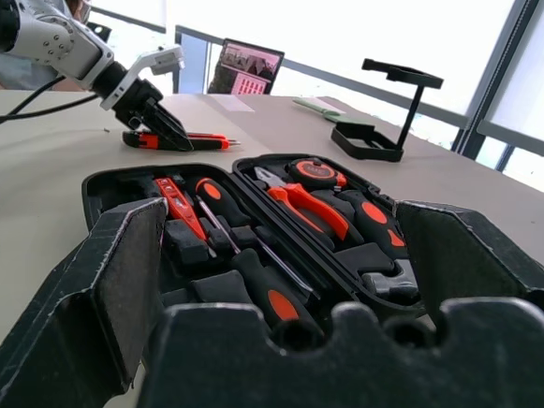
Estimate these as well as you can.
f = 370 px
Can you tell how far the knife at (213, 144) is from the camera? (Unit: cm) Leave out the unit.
50.8

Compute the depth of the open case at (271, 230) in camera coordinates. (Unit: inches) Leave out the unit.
12.2

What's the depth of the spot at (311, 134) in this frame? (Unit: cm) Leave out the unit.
65.7

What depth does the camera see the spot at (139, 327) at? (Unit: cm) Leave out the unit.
7.4

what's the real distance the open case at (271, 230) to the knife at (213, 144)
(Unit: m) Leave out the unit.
0.237

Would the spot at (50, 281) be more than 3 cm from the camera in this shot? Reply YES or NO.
YES

